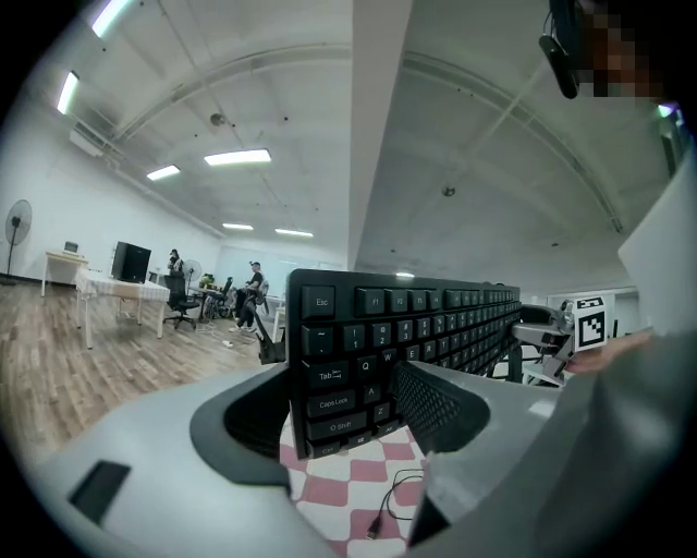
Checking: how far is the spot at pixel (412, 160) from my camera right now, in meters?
2.326 meters
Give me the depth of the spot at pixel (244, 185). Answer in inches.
152.7 inches
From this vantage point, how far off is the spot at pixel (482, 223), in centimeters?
327.1 centimeters
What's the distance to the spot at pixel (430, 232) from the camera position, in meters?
4.257 meters
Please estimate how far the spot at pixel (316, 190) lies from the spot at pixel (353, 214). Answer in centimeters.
262.6 centimeters
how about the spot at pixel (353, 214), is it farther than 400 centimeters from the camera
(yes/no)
no
